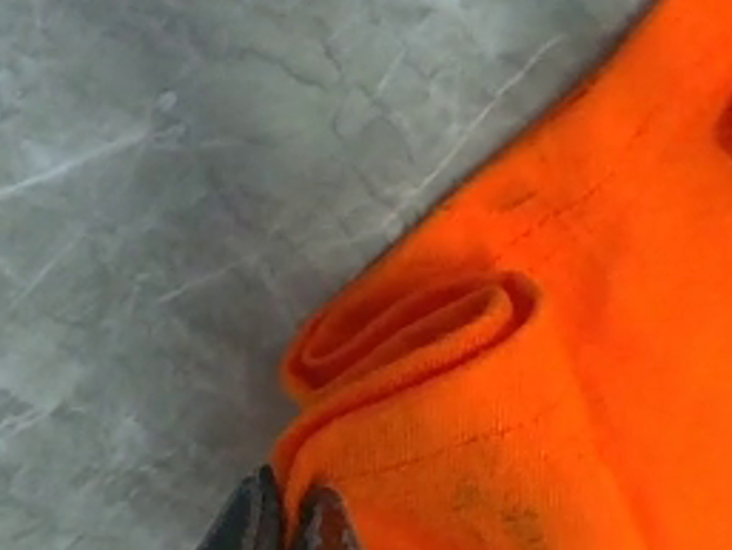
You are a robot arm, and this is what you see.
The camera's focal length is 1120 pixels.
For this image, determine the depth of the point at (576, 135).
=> Depth: 17.2 cm.
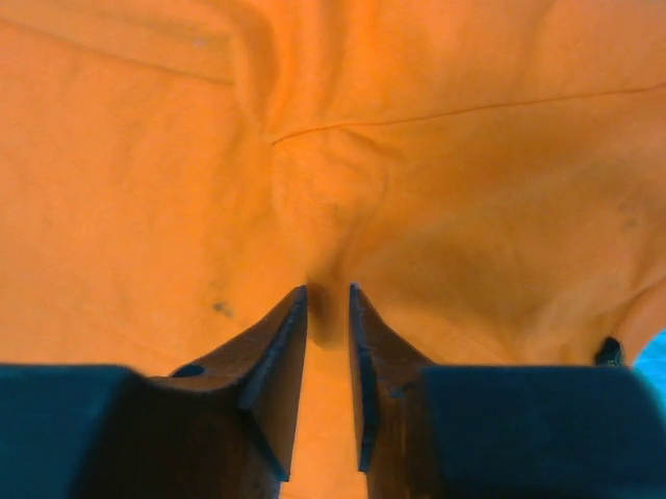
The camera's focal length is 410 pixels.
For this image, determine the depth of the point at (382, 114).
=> Depth: 16.5 cm.
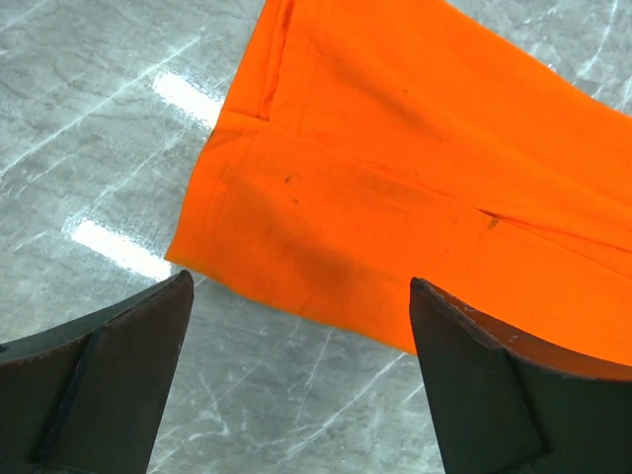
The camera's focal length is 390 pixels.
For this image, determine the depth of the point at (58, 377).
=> Depth: 7.3 cm.
